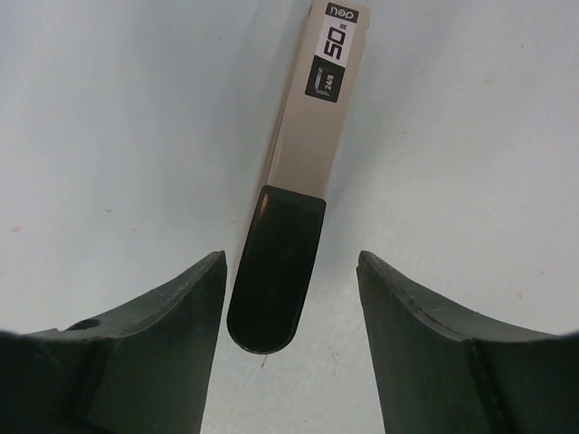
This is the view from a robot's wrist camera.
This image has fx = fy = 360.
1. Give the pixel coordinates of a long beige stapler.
<308, 136>
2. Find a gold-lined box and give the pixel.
Not visible.
